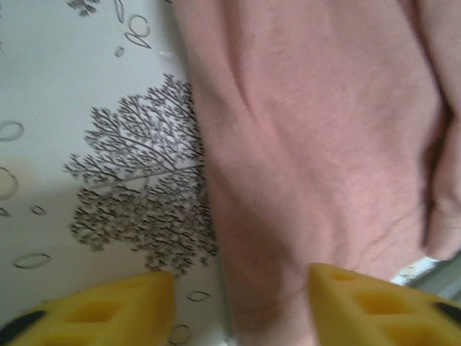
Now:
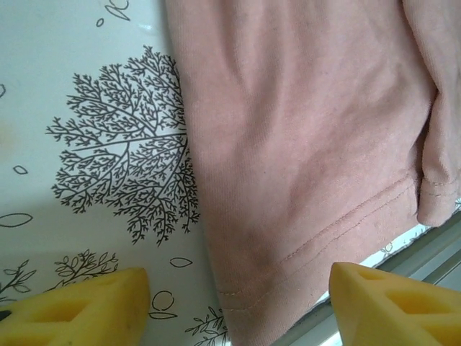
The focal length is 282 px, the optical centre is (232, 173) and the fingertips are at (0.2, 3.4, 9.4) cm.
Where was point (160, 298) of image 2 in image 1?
[178, 332]
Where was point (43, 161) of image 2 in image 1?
[61, 201]
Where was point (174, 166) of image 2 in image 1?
[194, 199]
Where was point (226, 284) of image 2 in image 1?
[239, 308]
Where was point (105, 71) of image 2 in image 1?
[124, 103]
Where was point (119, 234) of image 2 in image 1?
[138, 271]
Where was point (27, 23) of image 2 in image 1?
[44, 57]
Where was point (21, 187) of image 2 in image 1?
[39, 227]
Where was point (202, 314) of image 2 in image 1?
out of view
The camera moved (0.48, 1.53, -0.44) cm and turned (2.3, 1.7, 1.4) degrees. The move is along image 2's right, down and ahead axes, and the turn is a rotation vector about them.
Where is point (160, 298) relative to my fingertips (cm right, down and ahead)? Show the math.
Match in image 1: (178, 332)
Lens distortion: small
Without the rotation = (178, 332) rotated by (-2.3, -1.7, -1.4) degrees = (172, 350)
Parallax in y = 350 - 298 = 52 px
Pixels from centre = 350 - 173 = 177 px
Depth = (focal length * move down - pixels from centre * move ahead) / parallax = (282 * 1.53 - 177 * (-0.44)) / 52 = (431.46 - (-77.88)) / 52 = 509.34 / 52 = 9.8 cm
Right of the camera = (x - centre x) * depth / focal length = (160 - 232) * 9.8 / 282 = -2.5 cm
Down from the camera = (y - centre y) * depth / focal length = (298 - 173) * 9.8 / 282 = 4.3 cm
From the fingertips = (right, down, depth) - fingertips = (-2.5, 4.3, 9.8) - (0.2, 3.4, 9.4) = (-2.7, 0.9, 0.4) cm
Between the fingers? maybe
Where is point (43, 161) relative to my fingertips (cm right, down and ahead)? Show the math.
Match in image 1: (61, 201)
Lens distortion: small
Without the rotation = (61, 201) rotated by (-2.3, -1.7, -1.4) degrees = (49, 218)
Parallax in y = 218 - 161 = 57 px
Pixels from centre = 218 - 173 = 45 px
Depth = (focal length * move down - pixels from centre * move ahead) / parallax = (282 * 1.53 - 45 * (-0.44)) / 57 = (431.46 - (-19.8)) / 57 = 451.26 / 57 = 7.9 cm
Right of the camera = (x - centre x) * depth / focal length = (43 - 232) * 7.9 / 282 = -5.3 cm
Down from the camera = (y - centre y) * depth / focal length = (161 - 173) * 7.9 / 282 = -0.3 cm
From the fingertips = (right, down, depth) - fingertips = (-5.3, -0.3, 7.9) - (0.2, 3.4, 9.4) = (-5.5, -3.7, -1.5) cm
Between the fingers? no
